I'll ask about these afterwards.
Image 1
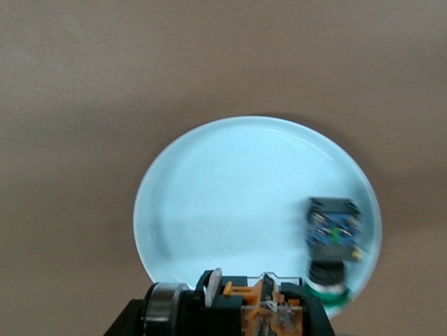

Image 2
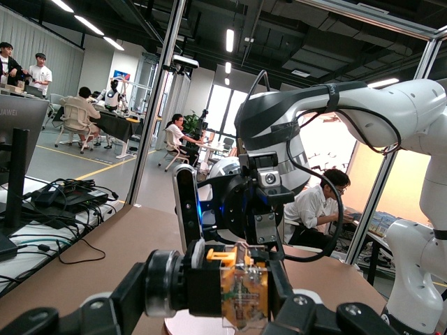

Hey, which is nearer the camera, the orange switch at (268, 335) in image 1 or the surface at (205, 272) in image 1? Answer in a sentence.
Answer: Pretty sure it's the orange switch at (268, 335) in image 1.
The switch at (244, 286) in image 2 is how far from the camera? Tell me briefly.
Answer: 134 mm from the camera.
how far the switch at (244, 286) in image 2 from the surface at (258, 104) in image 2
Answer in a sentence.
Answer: My estimate is 336 mm.
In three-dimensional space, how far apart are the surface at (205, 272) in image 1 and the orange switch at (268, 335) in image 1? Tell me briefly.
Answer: Looks like 43 mm.
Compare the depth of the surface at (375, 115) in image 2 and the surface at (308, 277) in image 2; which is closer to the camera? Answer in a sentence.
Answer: The surface at (375, 115) in image 2 is nearer.
